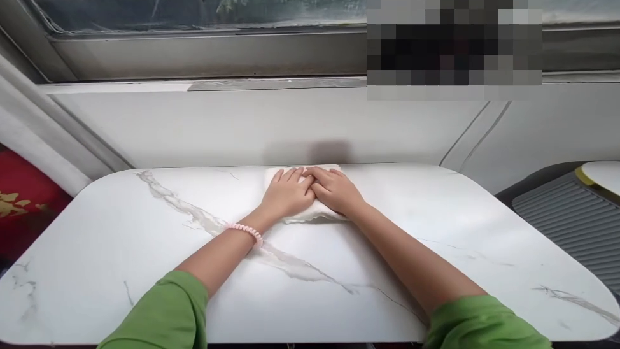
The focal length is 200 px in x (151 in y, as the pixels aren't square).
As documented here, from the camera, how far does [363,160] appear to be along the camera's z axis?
1.810ft

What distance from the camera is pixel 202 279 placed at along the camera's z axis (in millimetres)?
178

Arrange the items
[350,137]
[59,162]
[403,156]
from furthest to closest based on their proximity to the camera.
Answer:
[403,156] → [350,137] → [59,162]

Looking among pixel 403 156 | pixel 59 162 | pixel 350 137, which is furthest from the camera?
pixel 403 156

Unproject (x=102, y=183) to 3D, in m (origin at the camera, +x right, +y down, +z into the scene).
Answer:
(-0.438, 0.018, 0.338)

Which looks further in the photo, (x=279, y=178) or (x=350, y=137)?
(x=350, y=137)

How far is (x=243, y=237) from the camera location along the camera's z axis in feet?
0.798

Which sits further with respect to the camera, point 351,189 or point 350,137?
point 350,137

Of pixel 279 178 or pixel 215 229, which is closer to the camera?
pixel 215 229

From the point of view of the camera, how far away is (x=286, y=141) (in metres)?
0.471

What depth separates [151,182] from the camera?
366 mm

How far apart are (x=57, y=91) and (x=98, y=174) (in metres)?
0.209

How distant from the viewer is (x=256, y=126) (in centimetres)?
43.2

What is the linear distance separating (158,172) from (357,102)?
0.481m

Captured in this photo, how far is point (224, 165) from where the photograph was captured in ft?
1.481

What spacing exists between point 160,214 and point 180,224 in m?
0.052

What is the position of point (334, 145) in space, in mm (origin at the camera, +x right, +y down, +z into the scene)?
(48, -84, 514)

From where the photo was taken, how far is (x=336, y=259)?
30.1 centimetres

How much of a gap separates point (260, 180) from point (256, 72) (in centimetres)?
28.5

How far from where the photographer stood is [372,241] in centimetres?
30.5

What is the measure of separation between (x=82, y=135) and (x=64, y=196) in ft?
0.555

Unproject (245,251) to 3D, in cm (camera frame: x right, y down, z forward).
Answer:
(-8.1, 13.3, 24.0)

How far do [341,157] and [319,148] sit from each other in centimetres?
6.3
